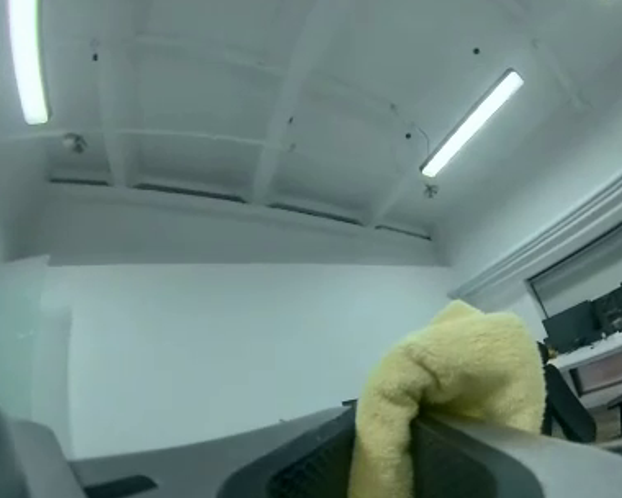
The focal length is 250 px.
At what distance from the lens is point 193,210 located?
2.76 meters

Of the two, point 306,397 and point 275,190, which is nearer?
point 306,397

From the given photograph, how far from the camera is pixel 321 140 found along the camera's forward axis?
2.53 m

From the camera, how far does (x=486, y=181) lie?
282.4cm

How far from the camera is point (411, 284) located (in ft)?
9.84

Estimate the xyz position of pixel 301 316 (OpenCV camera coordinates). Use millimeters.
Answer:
(-102, 649, 2368)

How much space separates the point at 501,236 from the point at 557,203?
0.84m

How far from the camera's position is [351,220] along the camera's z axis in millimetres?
3447

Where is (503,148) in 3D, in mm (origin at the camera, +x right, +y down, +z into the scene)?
(2291, -1373, 2409)

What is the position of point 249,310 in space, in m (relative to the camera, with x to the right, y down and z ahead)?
(-0.575, 0.547, 2.276)

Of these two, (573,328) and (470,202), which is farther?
(470,202)

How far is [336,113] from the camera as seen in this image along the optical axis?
7.504 feet

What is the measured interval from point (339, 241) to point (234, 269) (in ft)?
4.29

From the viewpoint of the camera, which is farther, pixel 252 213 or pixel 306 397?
pixel 252 213

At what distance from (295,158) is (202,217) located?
1175mm

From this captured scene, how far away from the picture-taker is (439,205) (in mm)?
3345

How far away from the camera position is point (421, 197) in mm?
3208

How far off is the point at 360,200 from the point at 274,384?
8.187 feet

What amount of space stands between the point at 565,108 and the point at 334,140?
278.5 cm

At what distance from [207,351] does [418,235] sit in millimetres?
3307

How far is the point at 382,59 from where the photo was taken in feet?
6.02
